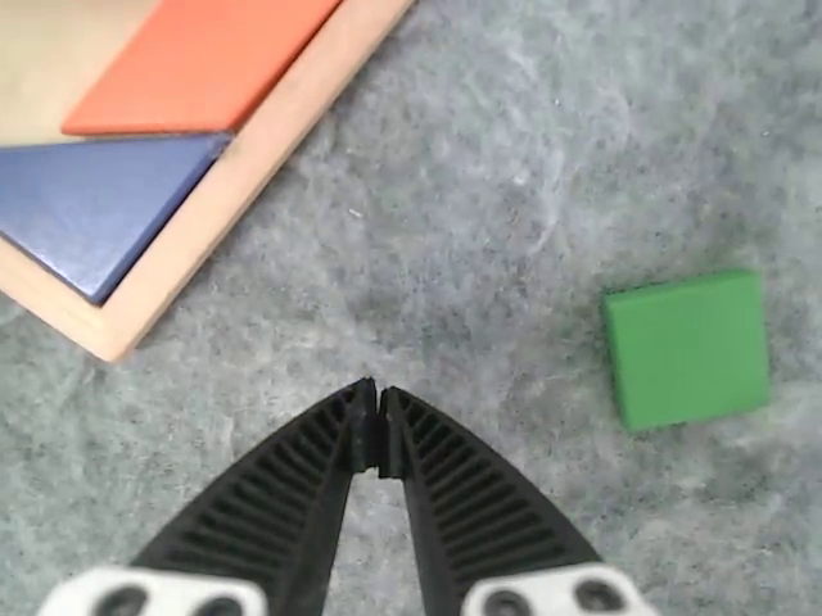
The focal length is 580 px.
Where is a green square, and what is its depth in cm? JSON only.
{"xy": [687, 348], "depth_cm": 14.4}
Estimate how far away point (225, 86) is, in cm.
12.3
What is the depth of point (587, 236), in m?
0.145
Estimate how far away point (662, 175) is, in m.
0.143
